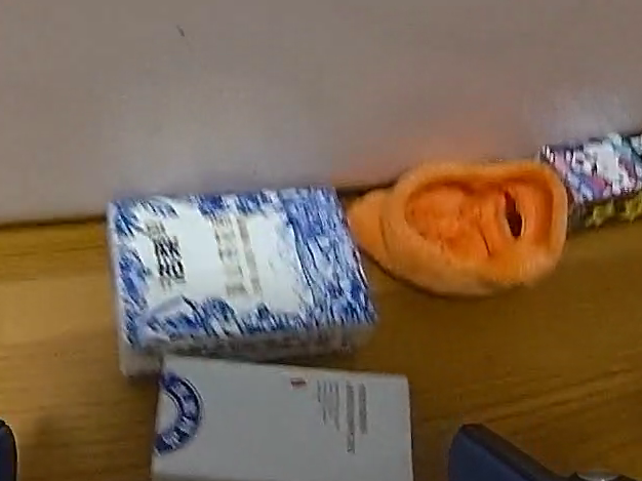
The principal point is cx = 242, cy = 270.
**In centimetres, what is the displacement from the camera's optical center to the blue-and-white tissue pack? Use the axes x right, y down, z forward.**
[0.5, 0.6, 19.0]

